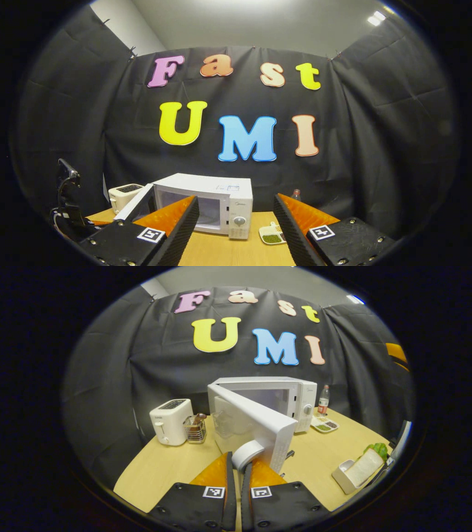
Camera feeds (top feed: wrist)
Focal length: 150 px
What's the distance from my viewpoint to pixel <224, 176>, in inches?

31.7

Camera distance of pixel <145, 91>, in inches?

34.5

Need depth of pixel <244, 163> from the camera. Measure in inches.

32.3

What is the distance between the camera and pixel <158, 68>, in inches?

35.3

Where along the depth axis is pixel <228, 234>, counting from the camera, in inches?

16.8

